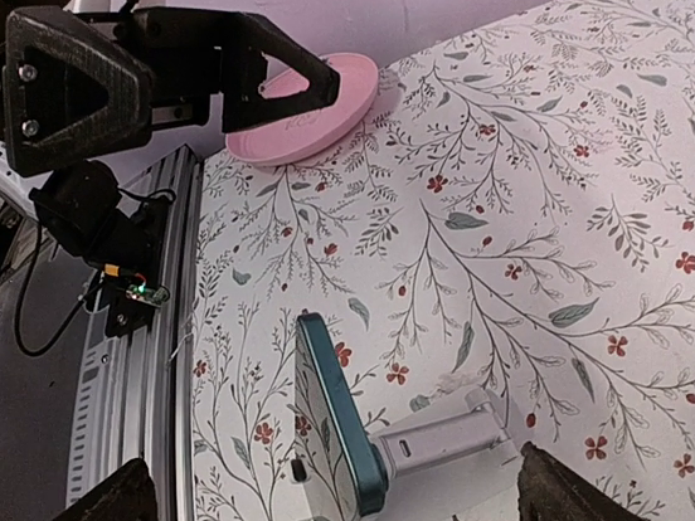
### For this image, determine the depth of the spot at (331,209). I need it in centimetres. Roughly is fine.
38 cm

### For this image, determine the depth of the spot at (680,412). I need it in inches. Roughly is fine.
7 in

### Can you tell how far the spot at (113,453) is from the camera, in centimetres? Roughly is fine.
32 cm

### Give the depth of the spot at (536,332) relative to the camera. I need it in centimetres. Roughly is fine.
25 cm

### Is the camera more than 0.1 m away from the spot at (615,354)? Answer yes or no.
yes

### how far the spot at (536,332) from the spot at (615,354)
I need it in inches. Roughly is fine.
2 in

